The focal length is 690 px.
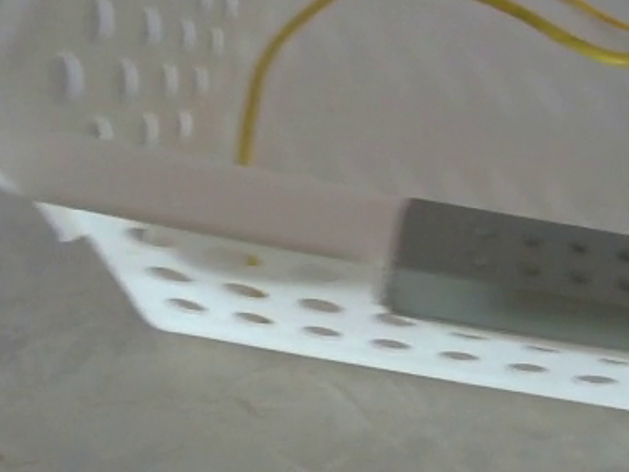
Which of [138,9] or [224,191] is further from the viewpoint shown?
[138,9]

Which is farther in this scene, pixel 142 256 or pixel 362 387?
pixel 362 387

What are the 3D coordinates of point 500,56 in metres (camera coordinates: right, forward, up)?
(0.059, 0.214, 0.057)

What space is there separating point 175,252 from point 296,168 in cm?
7.9

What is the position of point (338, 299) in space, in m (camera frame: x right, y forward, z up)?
(0.004, 0.123, -0.011)

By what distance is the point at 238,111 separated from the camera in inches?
7.91

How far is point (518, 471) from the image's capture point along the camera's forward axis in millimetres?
151

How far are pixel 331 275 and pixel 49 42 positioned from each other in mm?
57

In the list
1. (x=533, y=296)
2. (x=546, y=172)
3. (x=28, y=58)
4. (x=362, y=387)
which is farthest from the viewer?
(x=546, y=172)

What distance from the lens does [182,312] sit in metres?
0.15

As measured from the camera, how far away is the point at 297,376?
0.541 ft

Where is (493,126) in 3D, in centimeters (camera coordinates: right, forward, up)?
(5.3, 19.9, 3.2)

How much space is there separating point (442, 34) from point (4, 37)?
146 millimetres

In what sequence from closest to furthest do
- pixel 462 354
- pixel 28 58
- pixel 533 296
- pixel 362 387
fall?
pixel 533 296 → pixel 28 58 → pixel 462 354 → pixel 362 387

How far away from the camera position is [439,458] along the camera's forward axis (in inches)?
6.05

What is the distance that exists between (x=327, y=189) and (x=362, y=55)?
0.438 ft

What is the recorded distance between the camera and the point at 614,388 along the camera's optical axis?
139 mm

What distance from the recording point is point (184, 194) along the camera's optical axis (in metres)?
0.09

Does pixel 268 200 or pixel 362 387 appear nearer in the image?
pixel 268 200

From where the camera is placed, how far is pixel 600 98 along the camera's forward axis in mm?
205

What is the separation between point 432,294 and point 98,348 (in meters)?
0.11

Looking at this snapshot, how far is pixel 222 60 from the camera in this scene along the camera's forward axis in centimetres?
20.1

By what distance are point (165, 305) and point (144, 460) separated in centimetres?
3.6
